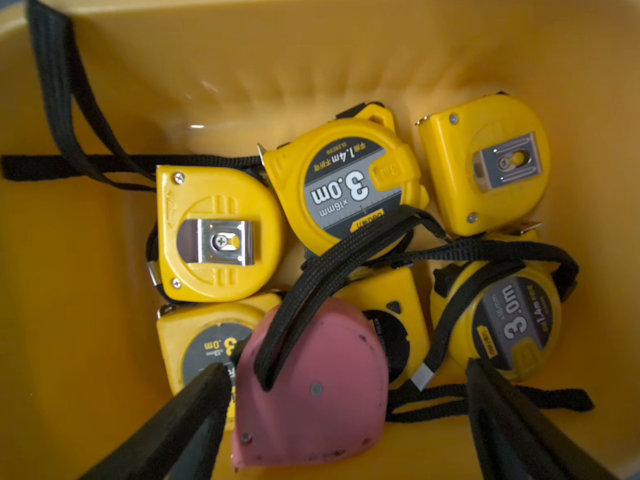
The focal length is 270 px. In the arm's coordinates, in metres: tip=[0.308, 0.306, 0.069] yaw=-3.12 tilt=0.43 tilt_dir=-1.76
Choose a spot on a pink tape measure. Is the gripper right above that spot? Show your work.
Pink tape measure: pixel (312, 389)
Spot straight below the gripper: (344, 368)
Error right in the picture ≈ -0.013 m
Error up in the picture ≈ -0.007 m
Picture right, in the arm's axes = (cos(yaw), sin(yaw)) = (cos(-3.12), sin(-3.12)) = (-1.000, -0.022)
Picture up, in the arm's axes = (-sin(yaw), cos(yaw)) = (0.022, -1.000)
Move = error right × picture right + error up × picture up = -0.013 × (-1.000, -0.022) + (-0.007) × (0.022, -1.000) = (0.013, 0.007) m
New position = tip + move = (0.308, 0.306) + (0.013, 0.007) = (0.321, 0.313) m
Distance to move = √(0.013² + 0.007²) = 0.015 m
Lined up (within 0.02 m)? 0.015 < 0.02, so yes
